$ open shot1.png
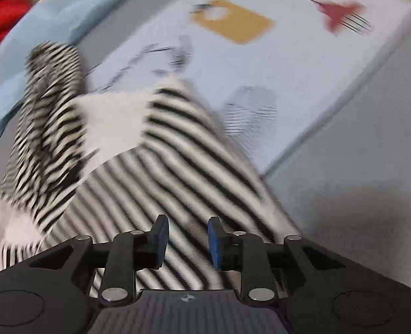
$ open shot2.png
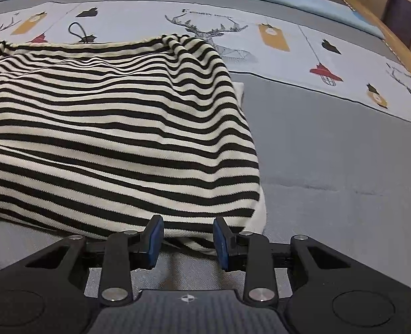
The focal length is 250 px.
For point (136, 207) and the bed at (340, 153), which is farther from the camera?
the bed at (340, 153)
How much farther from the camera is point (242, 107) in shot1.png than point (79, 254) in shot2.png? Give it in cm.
16.2 cm
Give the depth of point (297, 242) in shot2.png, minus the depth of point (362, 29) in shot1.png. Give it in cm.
-12.5 cm
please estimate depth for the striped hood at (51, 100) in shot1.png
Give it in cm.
roughly 32.9 cm
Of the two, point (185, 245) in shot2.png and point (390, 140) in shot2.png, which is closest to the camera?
point (185, 245) in shot2.png
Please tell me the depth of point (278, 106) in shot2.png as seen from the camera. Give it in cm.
roughly 35.2 cm
